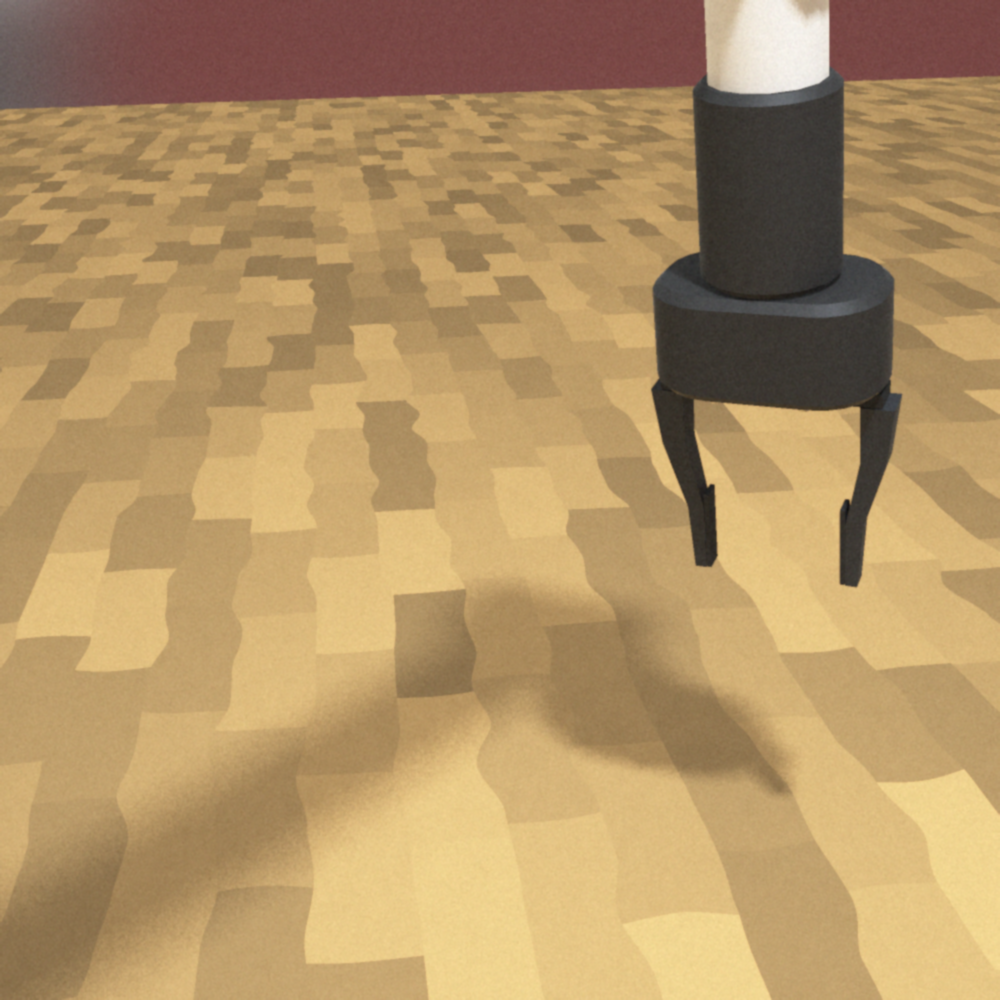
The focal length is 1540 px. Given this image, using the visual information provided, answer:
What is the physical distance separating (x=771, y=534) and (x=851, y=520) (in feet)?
1.542

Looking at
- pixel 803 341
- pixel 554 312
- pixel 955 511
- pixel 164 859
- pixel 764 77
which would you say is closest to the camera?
pixel 764 77

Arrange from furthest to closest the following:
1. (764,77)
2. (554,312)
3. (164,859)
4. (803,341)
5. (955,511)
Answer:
(554,312)
(955,511)
(164,859)
(803,341)
(764,77)

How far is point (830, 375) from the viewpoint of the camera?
21.58 inches

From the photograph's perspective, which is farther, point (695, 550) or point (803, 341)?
point (695, 550)

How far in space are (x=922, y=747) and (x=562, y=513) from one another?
393 millimetres

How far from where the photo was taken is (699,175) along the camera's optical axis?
1.782ft

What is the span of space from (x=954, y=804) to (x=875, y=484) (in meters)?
0.219

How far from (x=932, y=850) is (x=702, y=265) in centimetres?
30.1

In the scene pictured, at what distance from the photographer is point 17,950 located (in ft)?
2.090

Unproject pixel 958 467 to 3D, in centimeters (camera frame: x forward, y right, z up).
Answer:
(119.2, 35.5, 2.5)

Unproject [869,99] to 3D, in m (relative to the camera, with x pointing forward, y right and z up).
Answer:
(3.986, 0.957, 1.037)

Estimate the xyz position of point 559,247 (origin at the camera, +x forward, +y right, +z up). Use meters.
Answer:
(2.109, 0.082, 0.346)

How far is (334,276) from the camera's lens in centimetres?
195.5

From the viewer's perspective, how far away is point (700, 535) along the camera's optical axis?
0.632m

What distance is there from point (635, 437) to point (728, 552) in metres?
0.266

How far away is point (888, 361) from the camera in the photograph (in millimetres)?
562

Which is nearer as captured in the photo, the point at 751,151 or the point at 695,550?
the point at 751,151

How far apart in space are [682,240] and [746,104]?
1650 millimetres

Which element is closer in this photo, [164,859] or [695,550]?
[695,550]

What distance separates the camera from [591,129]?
3.473 metres

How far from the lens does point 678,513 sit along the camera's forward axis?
1110 mm

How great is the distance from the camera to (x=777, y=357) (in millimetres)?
551
